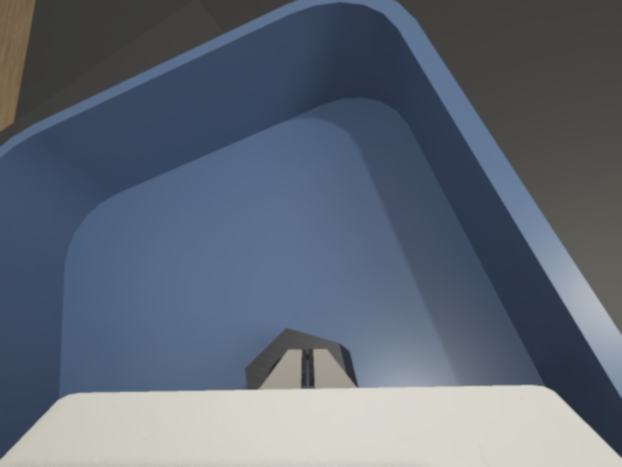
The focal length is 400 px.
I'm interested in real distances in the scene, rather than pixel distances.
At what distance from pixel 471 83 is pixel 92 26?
1.052ft

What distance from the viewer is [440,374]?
0.153 m

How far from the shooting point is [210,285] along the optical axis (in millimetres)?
198

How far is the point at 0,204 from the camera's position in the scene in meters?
0.200

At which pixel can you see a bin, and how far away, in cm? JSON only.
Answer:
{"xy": [287, 226], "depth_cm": 20.0}

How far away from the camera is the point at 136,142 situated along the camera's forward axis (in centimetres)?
21.4

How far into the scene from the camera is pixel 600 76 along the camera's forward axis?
0.190m

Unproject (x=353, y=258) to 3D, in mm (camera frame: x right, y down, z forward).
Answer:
(19, 11, 182)

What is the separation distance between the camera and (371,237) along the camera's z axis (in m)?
0.184

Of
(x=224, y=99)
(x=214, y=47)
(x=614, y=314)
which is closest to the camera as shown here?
(x=614, y=314)

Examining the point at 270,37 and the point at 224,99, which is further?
the point at 224,99

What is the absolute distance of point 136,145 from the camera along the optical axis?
21.6 centimetres

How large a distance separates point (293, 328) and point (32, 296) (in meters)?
0.137

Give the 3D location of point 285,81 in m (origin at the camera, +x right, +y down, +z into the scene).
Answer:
(-0.013, -0.078, 0.205)

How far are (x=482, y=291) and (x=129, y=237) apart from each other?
185mm

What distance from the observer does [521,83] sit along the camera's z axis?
201 mm

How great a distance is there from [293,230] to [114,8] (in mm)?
294

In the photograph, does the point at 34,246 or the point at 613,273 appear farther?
the point at 34,246
